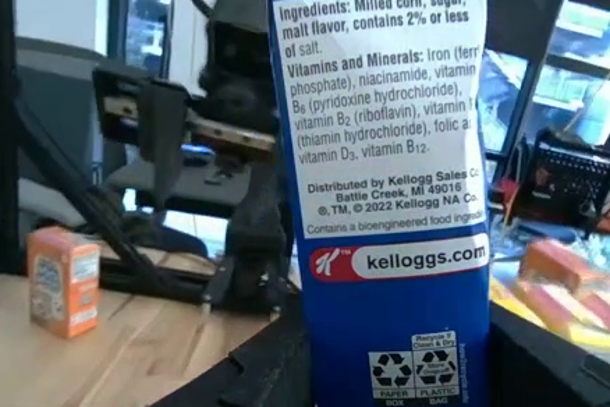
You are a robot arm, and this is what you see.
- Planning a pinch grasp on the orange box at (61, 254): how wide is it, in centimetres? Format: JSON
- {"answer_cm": 8.5}
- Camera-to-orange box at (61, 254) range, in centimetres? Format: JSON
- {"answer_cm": 53.1}
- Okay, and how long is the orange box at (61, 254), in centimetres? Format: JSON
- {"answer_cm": 13.5}
